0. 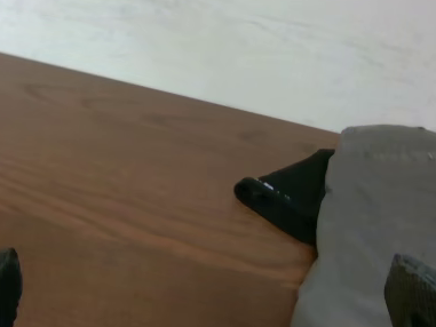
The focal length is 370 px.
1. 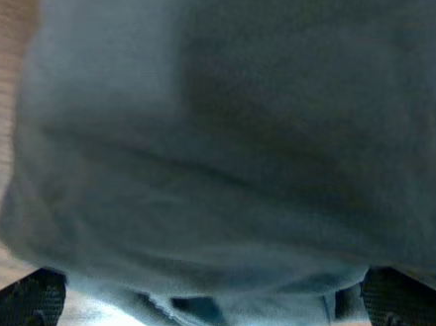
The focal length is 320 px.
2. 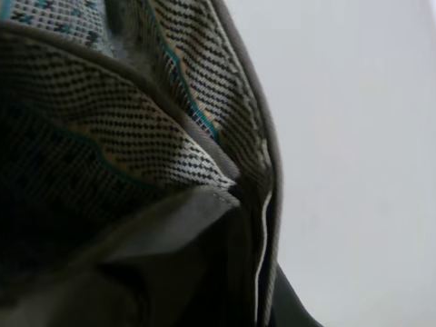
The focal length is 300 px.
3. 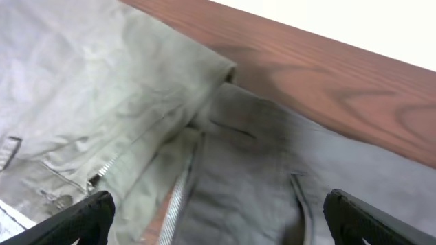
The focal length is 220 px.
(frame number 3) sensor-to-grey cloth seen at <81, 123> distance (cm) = 21.3
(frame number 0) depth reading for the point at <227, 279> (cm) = 31.8
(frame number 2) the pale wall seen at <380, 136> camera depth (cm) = 21.5
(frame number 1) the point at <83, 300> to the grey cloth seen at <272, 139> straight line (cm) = 11.3
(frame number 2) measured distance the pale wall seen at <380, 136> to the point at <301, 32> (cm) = 9.8
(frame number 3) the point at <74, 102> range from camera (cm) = 22.0
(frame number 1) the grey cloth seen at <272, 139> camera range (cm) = 11.8
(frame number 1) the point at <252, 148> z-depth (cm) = 11.8
